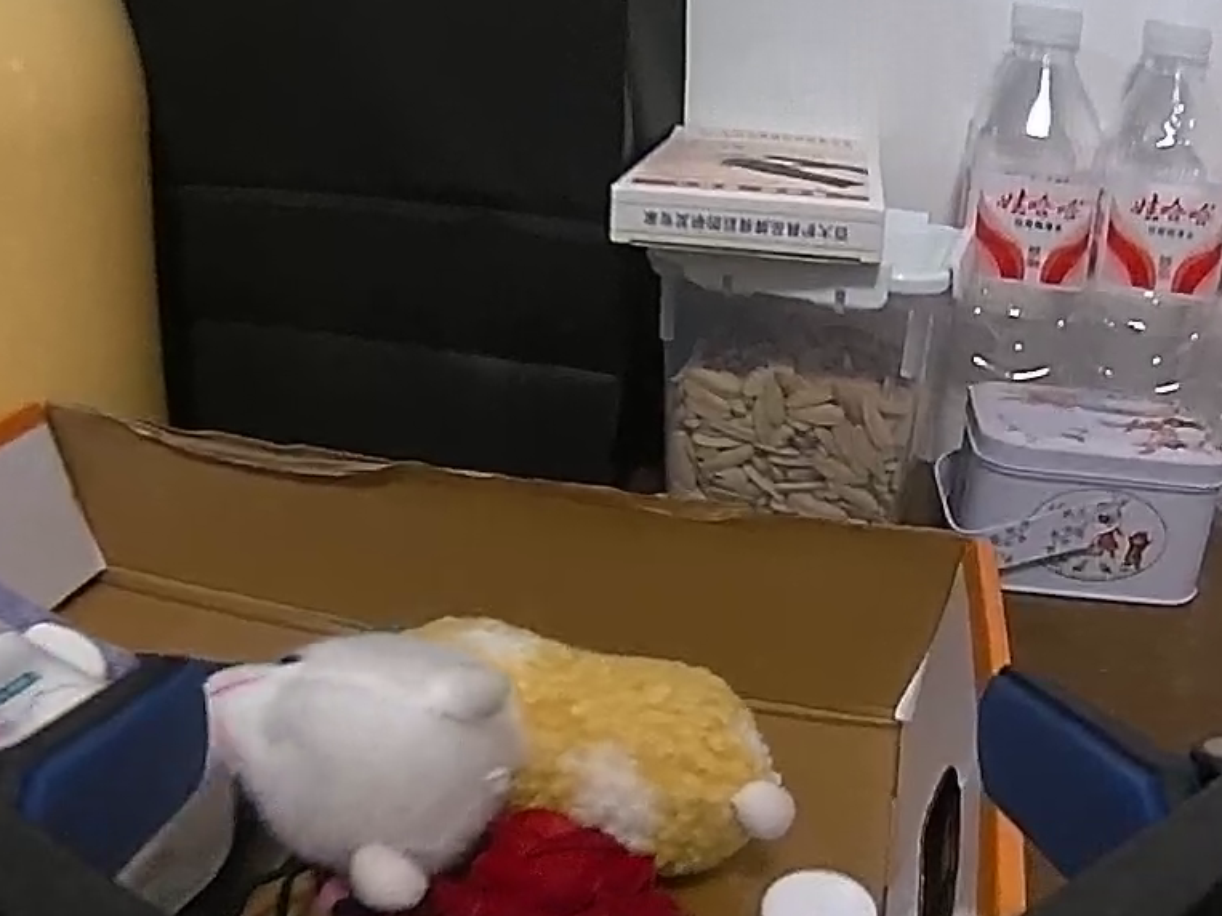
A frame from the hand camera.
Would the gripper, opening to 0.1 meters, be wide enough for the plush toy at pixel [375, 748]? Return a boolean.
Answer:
true
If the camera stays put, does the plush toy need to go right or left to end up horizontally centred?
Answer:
right
